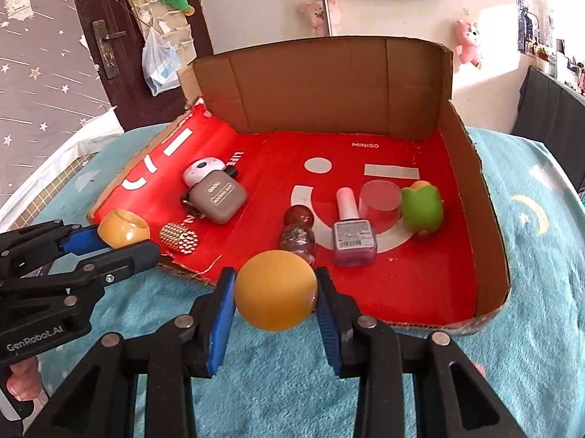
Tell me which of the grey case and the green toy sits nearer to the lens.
The closer one is the green toy.
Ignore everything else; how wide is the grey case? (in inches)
Close to 1.9 in.
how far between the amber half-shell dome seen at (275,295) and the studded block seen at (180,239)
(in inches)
I get 5.9 in.
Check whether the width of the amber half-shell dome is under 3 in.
Yes
